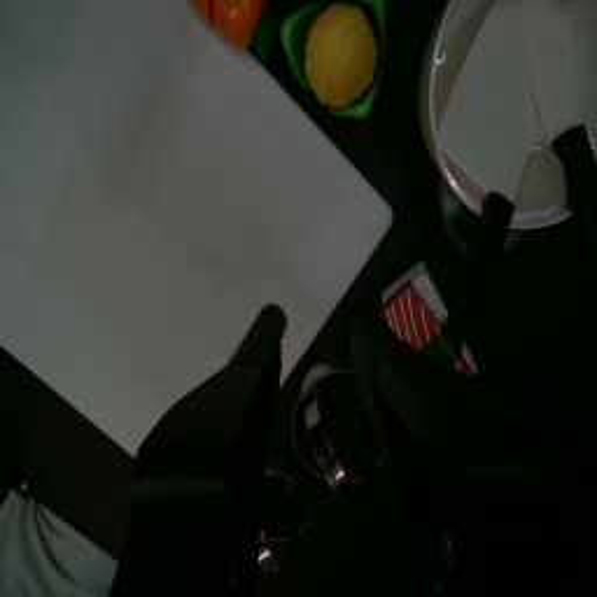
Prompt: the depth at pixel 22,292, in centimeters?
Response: approx. 31 centimeters

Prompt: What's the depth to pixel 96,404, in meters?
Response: approx. 0.33 meters

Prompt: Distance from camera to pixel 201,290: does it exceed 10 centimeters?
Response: yes

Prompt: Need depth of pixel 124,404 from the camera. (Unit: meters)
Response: approx. 0.33 meters

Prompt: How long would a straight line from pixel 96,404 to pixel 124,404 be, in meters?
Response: approx. 0.03 meters

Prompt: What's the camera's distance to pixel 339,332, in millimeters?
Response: approx. 294 millimeters

